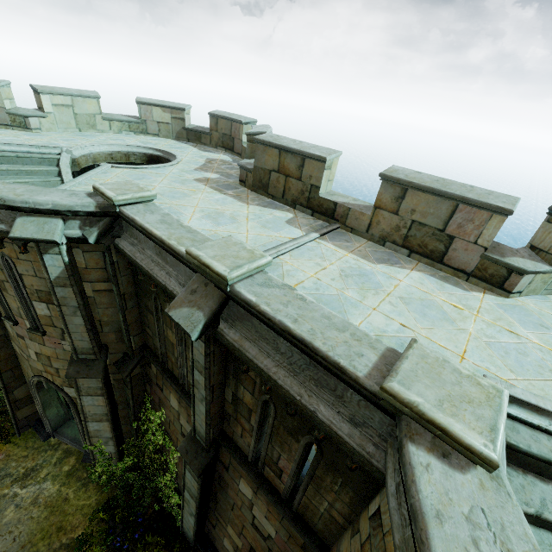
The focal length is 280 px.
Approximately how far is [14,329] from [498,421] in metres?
11.8

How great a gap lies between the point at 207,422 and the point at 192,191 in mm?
5664

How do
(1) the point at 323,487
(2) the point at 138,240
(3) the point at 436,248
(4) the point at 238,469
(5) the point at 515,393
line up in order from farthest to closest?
(4) the point at 238,469 > (2) the point at 138,240 > (3) the point at 436,248 > (1) the point at 323,487 > (5) the point at 515,393

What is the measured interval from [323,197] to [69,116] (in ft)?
38.5

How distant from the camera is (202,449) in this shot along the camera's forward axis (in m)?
6.60

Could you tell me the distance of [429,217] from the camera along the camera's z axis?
5.37 metres

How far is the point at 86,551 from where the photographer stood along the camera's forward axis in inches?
338

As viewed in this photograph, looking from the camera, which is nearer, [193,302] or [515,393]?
[515,393]

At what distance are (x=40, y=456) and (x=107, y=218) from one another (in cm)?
1094

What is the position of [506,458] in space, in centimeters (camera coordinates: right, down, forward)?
(248, 196, 296)

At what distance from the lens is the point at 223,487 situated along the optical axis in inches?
292

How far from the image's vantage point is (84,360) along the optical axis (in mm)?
7973

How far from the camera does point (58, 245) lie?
599 cm

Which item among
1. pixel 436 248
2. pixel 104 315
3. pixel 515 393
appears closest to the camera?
pixel 515 393

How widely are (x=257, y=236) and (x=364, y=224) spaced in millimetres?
2489

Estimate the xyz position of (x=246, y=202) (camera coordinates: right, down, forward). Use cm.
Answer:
(-79, -197, 737)

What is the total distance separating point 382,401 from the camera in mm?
2736

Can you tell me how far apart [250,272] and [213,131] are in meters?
11.2

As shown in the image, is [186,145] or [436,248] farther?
[186,145]

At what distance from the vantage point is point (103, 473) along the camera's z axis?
9.21m

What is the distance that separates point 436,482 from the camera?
2.17 metres

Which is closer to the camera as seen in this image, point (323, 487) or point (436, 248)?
point (323, 487)

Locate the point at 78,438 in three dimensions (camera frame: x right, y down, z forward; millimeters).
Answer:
(-7922, 6535, 11094)
